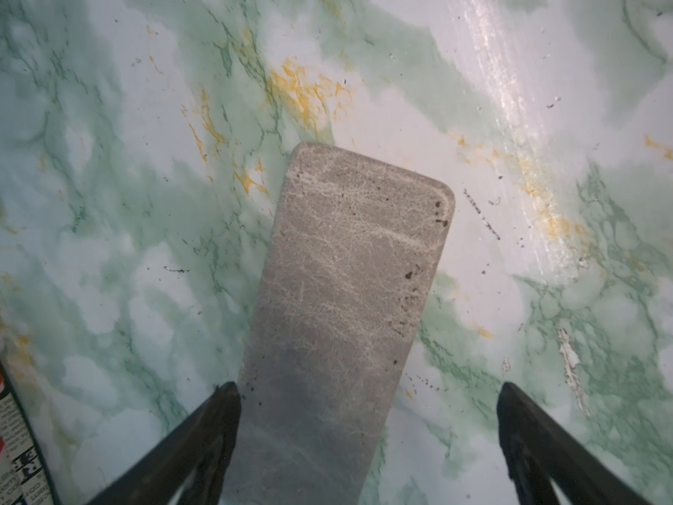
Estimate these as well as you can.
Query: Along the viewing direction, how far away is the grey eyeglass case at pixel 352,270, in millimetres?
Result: 110 mm
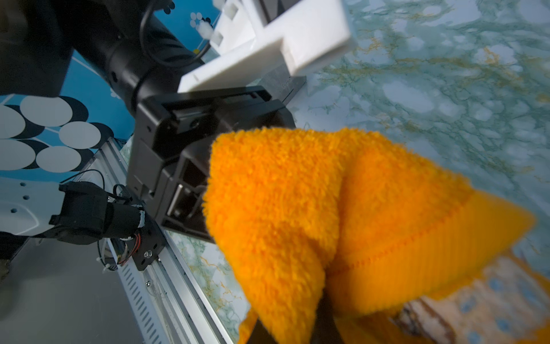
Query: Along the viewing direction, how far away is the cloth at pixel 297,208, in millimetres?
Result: 58 mm
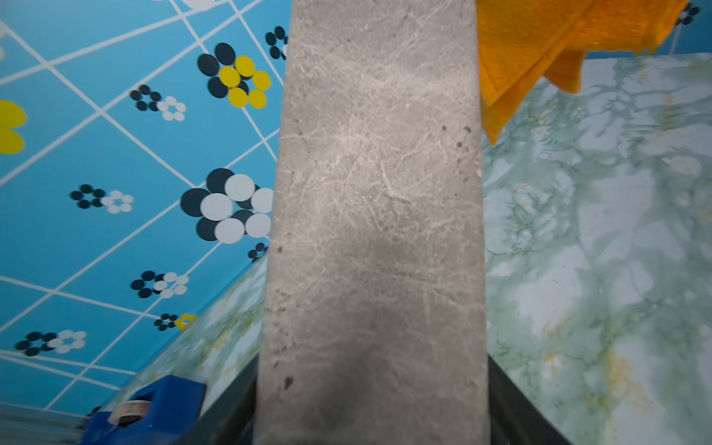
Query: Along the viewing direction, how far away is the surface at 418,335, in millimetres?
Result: 71 mm
